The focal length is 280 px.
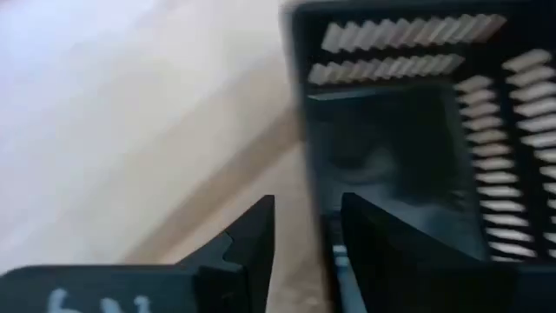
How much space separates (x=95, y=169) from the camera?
0.121m

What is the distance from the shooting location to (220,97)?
0.143 metres

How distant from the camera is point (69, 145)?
4.71 inches

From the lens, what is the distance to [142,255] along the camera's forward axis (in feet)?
0.393

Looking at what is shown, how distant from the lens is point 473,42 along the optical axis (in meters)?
0.134

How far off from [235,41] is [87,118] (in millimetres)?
82

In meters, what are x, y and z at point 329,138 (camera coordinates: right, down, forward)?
(0.027, -0.010, 0.151)

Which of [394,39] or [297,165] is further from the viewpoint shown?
[297,165]

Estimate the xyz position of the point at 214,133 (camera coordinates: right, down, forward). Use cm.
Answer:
(-3.2, -1.2, 13.8)

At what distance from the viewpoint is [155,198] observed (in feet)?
0.411

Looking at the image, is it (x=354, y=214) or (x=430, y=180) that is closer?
(x=354, y=214)

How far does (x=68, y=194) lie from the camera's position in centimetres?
11.6

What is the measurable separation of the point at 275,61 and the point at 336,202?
0.275 ft

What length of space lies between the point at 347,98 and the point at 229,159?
0.238ft

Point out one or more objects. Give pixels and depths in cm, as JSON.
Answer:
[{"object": "black basket", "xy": [408, 130], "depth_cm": 15.9}]

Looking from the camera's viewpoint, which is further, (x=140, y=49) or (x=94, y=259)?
(x=140, y=49)

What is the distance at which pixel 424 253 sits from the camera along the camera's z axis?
0.060 meters

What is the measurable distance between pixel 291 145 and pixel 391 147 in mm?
57
